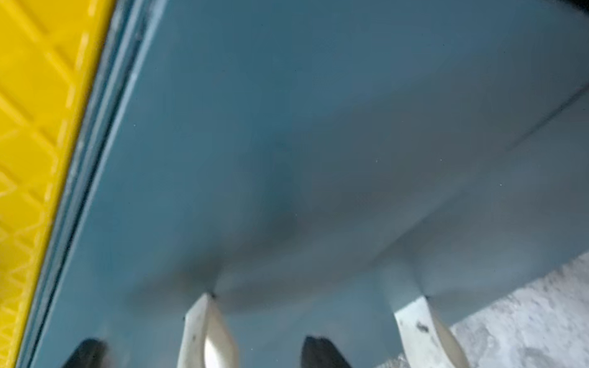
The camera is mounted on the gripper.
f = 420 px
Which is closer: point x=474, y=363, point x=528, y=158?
Point x=528, y=158.
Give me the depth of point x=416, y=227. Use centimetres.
10.4 cm.
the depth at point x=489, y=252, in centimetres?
12.8 cm.
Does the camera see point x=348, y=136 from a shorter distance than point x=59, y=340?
Yes.
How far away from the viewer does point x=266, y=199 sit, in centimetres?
7.8 cm.
